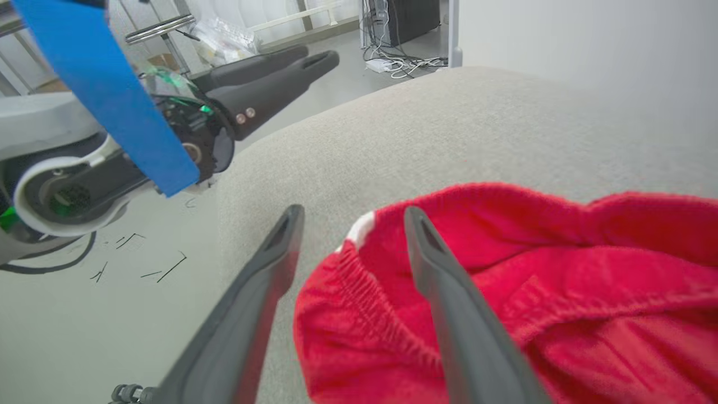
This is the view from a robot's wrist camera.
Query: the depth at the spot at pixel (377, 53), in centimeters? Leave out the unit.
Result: 188.8
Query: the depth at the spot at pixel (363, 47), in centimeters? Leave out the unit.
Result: 209.6
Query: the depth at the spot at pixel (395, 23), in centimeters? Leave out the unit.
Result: 176.3
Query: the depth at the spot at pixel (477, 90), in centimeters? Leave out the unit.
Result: 38.3
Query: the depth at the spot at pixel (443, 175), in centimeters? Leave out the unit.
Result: 24.7
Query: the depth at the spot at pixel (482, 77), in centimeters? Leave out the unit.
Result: 42.9
